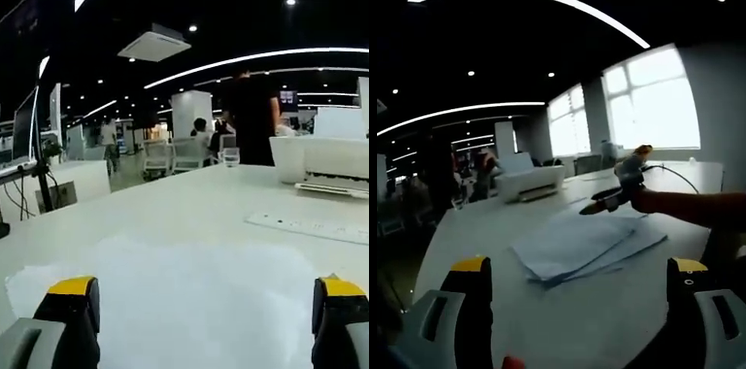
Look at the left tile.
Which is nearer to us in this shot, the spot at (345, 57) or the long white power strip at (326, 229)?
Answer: That would be the long white power strip at (326, 229).
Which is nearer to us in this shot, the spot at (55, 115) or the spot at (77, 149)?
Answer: That would be the spot at (55, 115).
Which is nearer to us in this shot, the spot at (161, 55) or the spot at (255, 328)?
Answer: That would be the spot at (255, 328).
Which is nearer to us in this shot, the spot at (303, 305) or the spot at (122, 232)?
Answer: That would be the spot at (303, 305).
